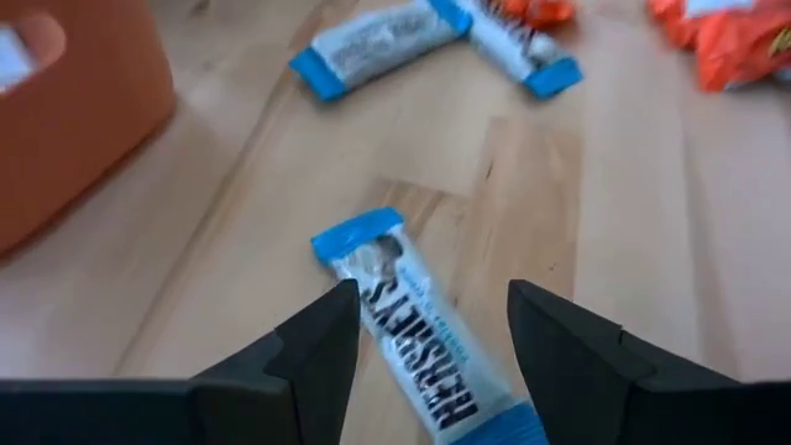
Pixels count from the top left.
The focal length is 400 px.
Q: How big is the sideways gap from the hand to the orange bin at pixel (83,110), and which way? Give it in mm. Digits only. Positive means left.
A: +121
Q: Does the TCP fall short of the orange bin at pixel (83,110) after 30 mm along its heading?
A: yes
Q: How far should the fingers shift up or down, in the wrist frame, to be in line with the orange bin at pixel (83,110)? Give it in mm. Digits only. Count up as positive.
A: +46
